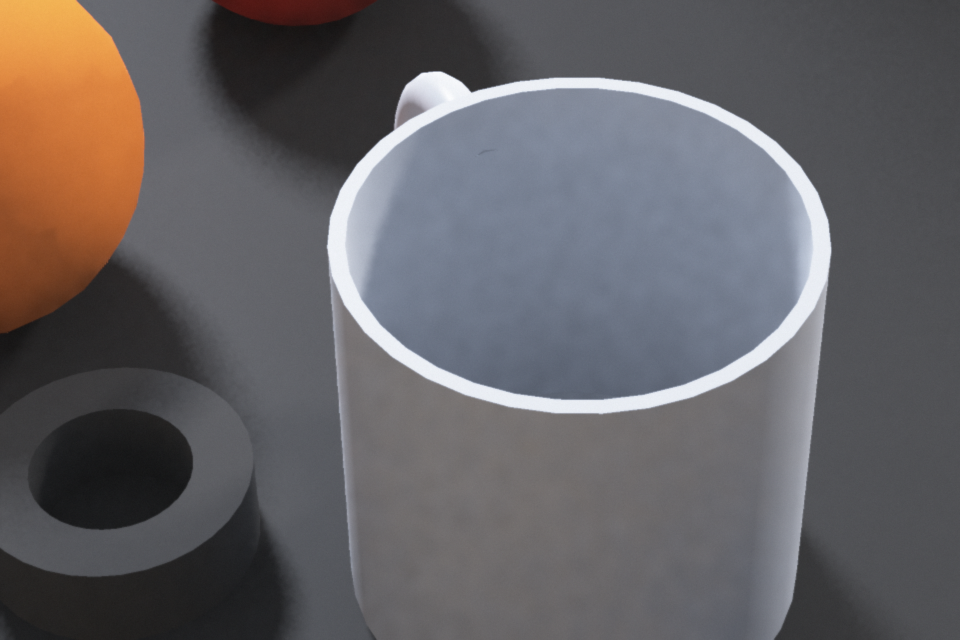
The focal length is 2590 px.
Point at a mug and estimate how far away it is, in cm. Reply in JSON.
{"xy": [575, 302], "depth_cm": 51.8}
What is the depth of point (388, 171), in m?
0.47
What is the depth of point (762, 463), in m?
0.45
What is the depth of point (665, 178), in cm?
49.0
